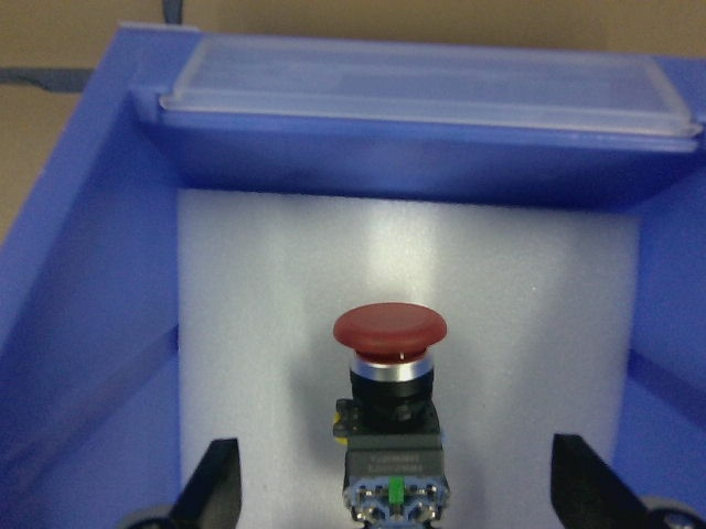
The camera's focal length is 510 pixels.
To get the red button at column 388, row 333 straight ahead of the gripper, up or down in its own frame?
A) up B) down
A
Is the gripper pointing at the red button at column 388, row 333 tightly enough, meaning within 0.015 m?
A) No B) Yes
A
